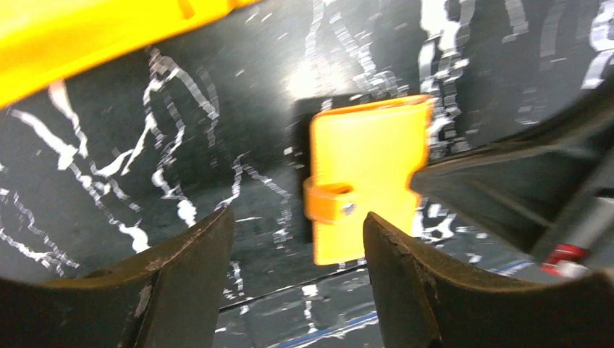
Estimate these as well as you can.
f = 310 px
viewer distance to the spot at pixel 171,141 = 167 mm
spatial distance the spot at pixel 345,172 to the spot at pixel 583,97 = 135 mm
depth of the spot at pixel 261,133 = 179 mm
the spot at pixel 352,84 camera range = 181 mm
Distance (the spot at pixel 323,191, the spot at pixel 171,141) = 88 mm
